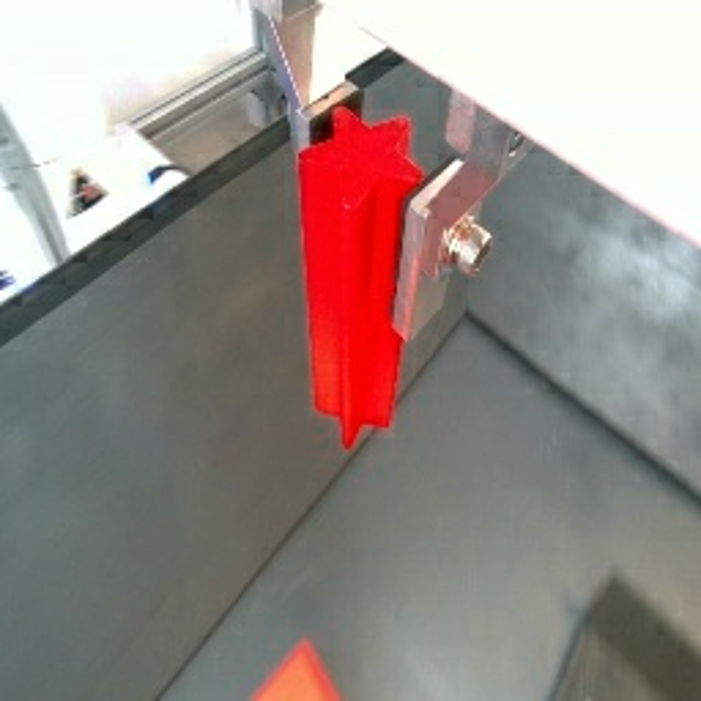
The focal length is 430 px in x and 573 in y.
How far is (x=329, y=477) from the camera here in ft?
1.263

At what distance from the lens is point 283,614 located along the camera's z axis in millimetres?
340

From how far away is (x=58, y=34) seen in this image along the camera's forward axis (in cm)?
36.0

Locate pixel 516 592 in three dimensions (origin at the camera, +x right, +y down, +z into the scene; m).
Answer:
(0.142, 0.147, 0.348)

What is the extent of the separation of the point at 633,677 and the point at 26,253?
0.593m

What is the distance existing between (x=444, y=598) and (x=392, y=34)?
13.14 inches

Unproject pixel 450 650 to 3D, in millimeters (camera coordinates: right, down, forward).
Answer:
(83, 172, 328)

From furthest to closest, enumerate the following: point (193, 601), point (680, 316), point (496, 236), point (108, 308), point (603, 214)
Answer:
1. point (496, 236)
2. point (603, 214)
3. point (680, 316)
4. point (193, 601)
5. point (108, 308)

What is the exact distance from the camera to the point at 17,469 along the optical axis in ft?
0.861

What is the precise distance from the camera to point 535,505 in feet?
1.259

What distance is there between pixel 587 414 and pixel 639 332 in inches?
2.96

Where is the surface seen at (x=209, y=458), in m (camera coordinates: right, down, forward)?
(-0.101, 0.060, 0.326)

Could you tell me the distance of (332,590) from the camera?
34.9 centimetres

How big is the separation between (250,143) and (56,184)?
18.1cm

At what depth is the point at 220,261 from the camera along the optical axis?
33.1cm

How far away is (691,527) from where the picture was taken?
1.229ft

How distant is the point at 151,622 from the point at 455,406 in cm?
30.1

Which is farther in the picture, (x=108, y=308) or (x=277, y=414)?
(x=277, y=414)

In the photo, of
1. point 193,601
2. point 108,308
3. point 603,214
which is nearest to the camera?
point 108,308

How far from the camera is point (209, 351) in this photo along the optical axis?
327 millimetres

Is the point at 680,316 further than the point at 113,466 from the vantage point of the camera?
Yes

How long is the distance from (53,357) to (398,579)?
0.282 meters

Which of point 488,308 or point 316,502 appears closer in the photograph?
point 316,502
